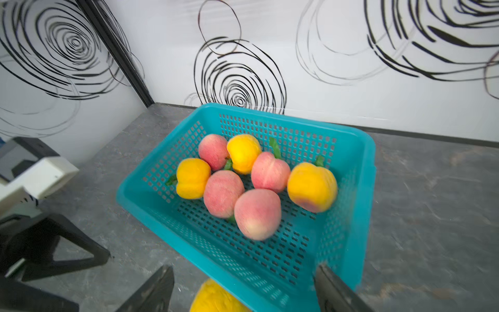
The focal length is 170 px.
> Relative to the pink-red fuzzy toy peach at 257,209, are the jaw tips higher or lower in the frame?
lower
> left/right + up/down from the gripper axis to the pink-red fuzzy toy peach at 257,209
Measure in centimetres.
right 1.3 centimetres, down 9.4 centimetres
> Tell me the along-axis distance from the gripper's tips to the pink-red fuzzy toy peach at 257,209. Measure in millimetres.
135 millimetres
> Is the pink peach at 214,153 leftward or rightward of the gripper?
left
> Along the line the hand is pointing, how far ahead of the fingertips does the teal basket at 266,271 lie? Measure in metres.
0.104 metres
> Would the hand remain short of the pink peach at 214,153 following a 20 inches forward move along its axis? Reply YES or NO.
NO
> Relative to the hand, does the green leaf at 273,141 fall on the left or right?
right
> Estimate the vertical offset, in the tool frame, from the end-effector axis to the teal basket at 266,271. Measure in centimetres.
down 18.1 centimetres
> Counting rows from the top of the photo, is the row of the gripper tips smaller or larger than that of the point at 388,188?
larger
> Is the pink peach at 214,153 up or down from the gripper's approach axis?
down
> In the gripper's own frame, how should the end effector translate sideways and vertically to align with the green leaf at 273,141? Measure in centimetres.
right 4.4 centimetres, down 2.9 centimetres
